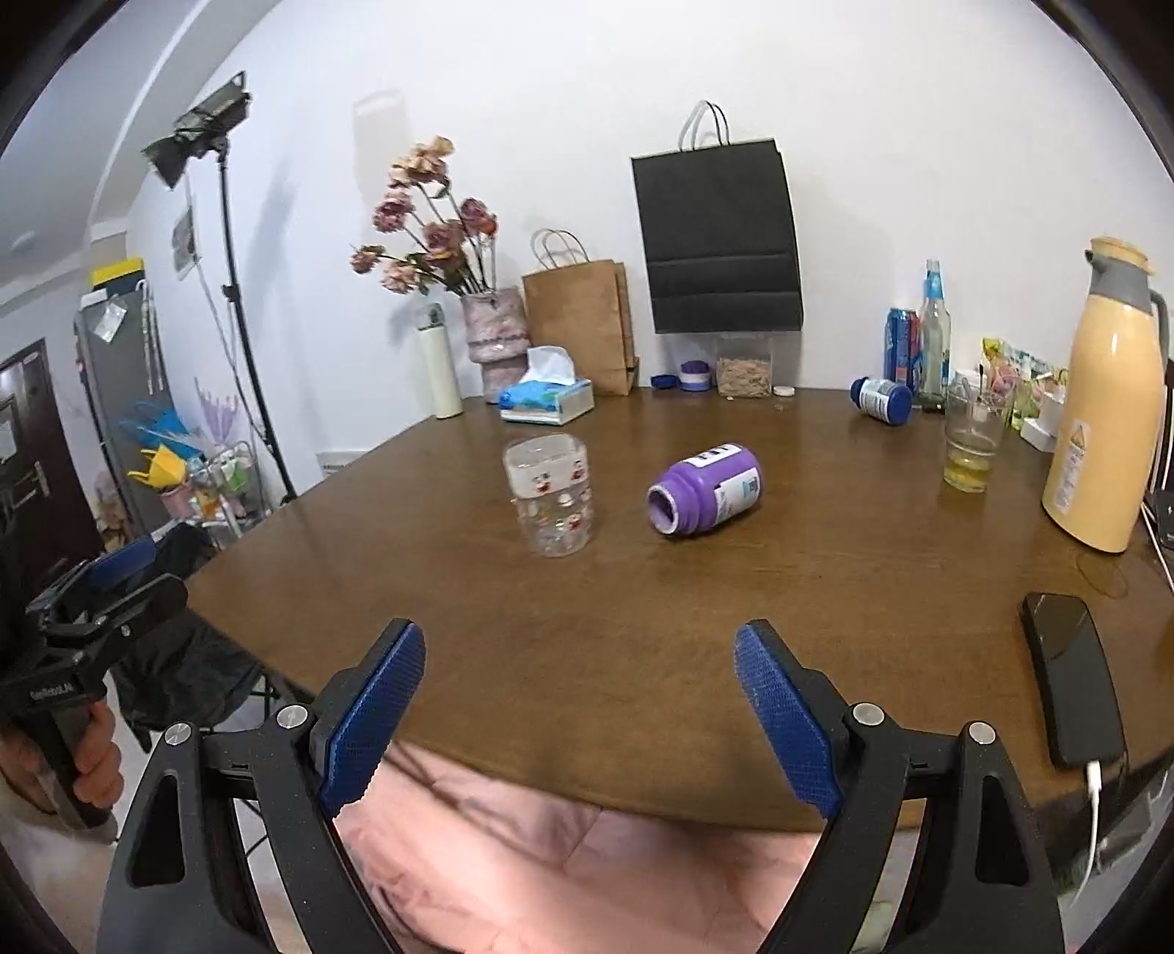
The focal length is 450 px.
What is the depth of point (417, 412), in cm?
115.5
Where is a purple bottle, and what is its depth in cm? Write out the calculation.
Position in the image: (705, 488)
Endpoints: (690, 457), (717, 526)
Apparent size = √((717 − 690)² + (526 − 457)²) = 74 px
Physical size ≈ 6.2 cm
Distance from the camera = focal length × physical size ÷ apparent size = 450 × 6.2 ÷ 74 = 37.7 cm
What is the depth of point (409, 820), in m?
0.214
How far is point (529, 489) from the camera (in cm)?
34.9
